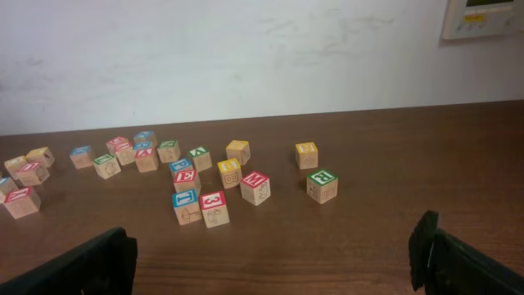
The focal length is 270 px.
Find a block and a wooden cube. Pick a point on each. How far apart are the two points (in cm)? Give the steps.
Block: pixel (322, 179), depth ~ 34.8 cm
Wooden cube: pixel (188, 212), depth ~ 33.8 cm
Offset across the image ~ 17.8 cm
Depth offset = 34.8 - 33.8 = 1.0 cm
Distance = sqrt(offset across the image**2 + depth offset**2) = sqrt(17.8**2 + 1.0**2) = 17.8 cm
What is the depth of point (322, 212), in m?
0.339
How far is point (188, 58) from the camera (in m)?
0.570
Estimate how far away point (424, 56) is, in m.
0.545
